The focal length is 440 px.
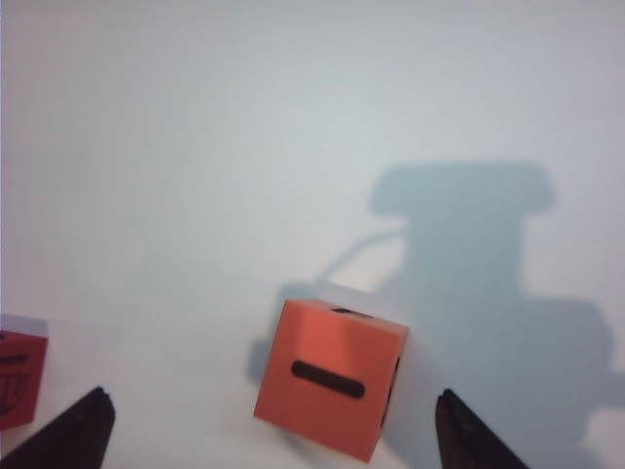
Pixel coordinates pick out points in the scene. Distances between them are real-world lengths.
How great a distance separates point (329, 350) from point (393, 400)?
62 mm

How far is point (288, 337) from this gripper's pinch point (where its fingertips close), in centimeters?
9.5

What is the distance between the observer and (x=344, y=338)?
18.4 centimetres

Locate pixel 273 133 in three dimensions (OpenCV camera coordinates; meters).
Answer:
(-0.027, -0.061, 0.269)

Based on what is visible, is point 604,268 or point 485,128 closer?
point 604,268

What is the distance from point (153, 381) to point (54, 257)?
11.1 centimetres

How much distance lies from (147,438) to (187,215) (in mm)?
130

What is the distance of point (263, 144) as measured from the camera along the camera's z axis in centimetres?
27.0

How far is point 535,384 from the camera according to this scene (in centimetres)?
20.9

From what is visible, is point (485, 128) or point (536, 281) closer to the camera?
point (536, 281)

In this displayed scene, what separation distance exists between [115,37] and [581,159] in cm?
30.9

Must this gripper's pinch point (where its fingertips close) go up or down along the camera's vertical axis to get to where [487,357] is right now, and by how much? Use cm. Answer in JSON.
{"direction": "down", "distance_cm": 2.3}

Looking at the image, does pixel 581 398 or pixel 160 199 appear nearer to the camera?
pixel 581 398

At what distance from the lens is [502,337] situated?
0.708 feet

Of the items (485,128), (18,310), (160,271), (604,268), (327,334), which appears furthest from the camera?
(18,310)

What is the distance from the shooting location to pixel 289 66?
0.275 meters

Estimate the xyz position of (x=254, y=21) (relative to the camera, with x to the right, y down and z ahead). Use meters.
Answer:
(-0.041, -0.137, 0.289)

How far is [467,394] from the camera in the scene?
21.5 centimetres

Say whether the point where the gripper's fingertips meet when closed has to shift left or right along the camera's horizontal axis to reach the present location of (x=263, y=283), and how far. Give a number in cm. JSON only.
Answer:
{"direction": "left", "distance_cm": 2.2}

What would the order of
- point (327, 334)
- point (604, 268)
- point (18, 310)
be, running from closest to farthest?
point (327, 334)
point (604, 268)
point (18, 310)

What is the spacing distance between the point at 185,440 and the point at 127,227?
133mm

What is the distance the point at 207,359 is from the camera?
25.3cm

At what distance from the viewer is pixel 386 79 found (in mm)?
256

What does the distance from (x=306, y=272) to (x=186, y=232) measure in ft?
0.267

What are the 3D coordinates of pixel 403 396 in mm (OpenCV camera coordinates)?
(43, 81, 223)

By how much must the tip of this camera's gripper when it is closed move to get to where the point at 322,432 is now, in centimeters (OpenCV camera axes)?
(1.1, 4.3, 8.4)

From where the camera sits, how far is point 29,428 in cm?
27.6
